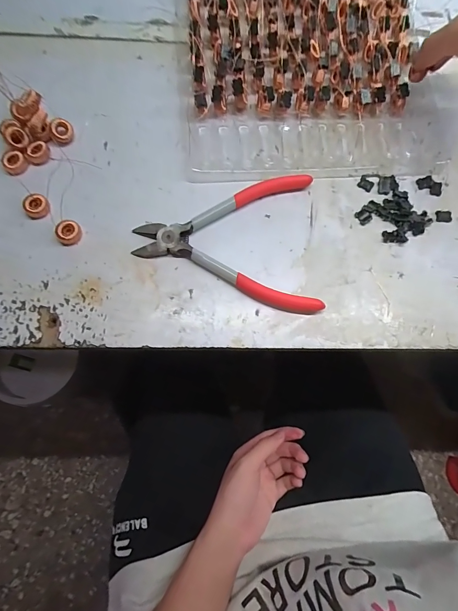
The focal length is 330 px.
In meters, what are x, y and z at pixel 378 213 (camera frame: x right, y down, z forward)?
(0.126, -0.078, 0.280)

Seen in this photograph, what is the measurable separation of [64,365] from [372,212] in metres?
0.714

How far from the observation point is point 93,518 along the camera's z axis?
0.841 metres

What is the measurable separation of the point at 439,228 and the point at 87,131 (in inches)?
12.31

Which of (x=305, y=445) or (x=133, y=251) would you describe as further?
(x=305, y=445)

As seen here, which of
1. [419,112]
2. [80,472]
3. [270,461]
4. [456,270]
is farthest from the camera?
[80,472]

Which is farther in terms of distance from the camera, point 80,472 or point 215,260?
point 80,472

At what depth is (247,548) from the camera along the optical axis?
343mm

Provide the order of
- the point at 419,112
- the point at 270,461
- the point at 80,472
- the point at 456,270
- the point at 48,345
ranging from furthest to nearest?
the point at 80,472
the point at 270,461
the point at 419,112
the point at 456,270
the point at 48,345

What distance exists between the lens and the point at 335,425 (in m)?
0.429

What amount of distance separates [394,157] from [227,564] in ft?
1.380

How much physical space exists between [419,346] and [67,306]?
0.270 metres

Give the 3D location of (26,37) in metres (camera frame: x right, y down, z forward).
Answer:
(-0.191, -0.253, 0.314)

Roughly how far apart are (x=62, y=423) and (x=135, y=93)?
92.5 cm

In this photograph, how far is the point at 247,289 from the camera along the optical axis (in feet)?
0.821

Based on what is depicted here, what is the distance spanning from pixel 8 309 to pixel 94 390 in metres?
0.799

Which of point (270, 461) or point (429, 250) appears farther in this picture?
point (270, 461)

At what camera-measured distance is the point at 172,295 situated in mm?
254

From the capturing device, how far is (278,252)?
0.268 meters

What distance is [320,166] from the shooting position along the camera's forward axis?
0.291 m

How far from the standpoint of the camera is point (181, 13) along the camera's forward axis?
0.323 meters

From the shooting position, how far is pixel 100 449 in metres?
1.013

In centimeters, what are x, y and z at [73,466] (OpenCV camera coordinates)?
(-41.0, 42.5, 87.4)
